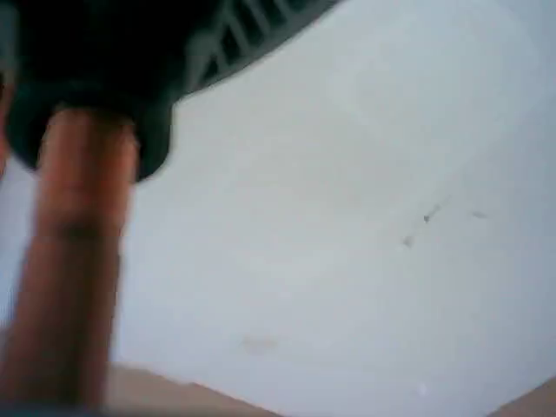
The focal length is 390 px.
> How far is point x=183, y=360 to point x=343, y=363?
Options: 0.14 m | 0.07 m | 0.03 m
0.07 m
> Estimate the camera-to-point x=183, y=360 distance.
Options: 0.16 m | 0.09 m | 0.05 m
0.16 m
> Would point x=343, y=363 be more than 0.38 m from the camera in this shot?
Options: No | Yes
No
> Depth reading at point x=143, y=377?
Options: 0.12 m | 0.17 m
0.17 m
